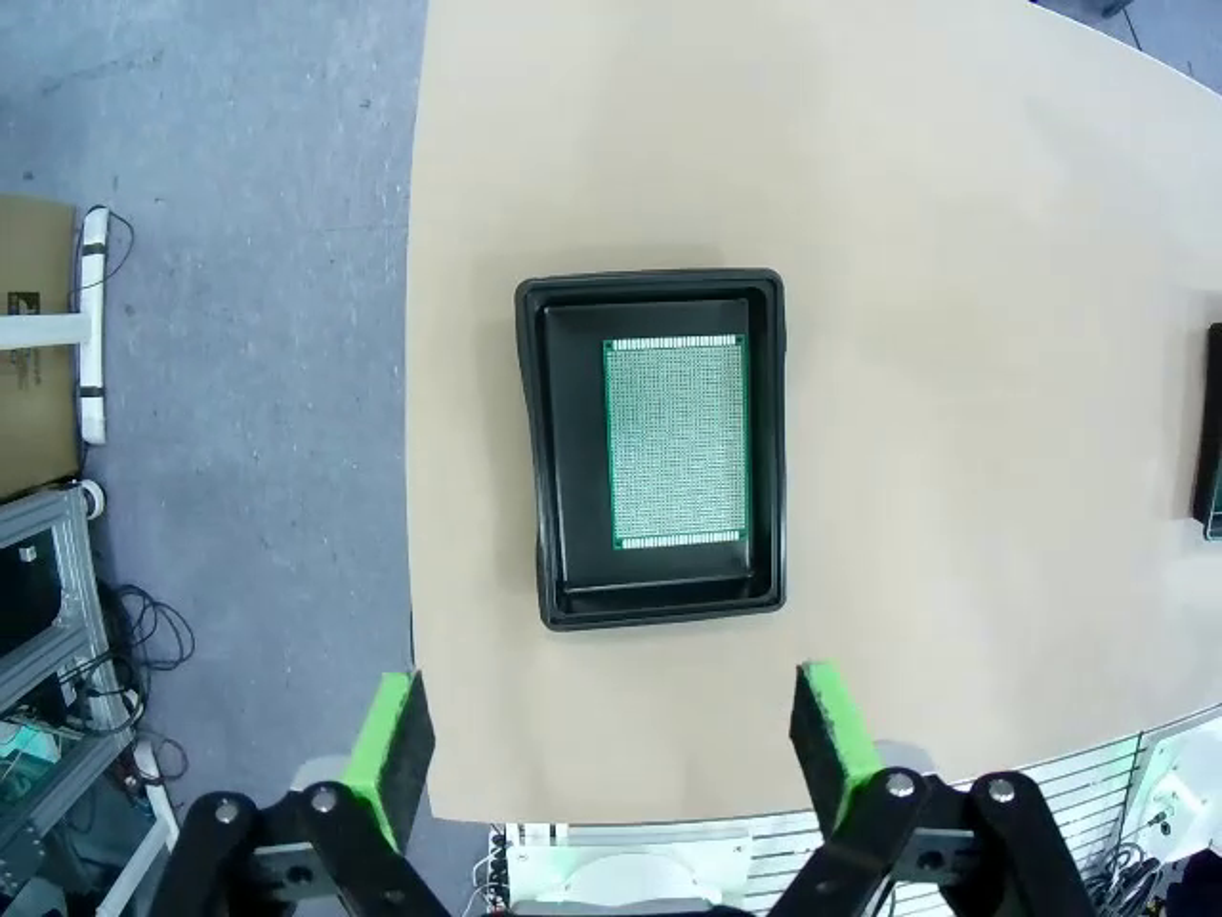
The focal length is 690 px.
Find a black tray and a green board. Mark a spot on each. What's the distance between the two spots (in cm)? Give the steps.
Black tray: pixel (642, 554), depth ≈ 39.8 cm
Green board: pixel (676, 390), depth ≈ 38.0 cm
Gap across the image ≈ 9.5 cm
Depth gap = 39.8 - 38.0 = 1.8 cm
Straight-line distance = √(gap across the image² + depth gap²) = √(9.5² + 1.8²) = 9.7 cm
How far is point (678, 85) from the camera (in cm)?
35.0
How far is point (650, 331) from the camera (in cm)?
37.2
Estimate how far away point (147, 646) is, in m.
1.29
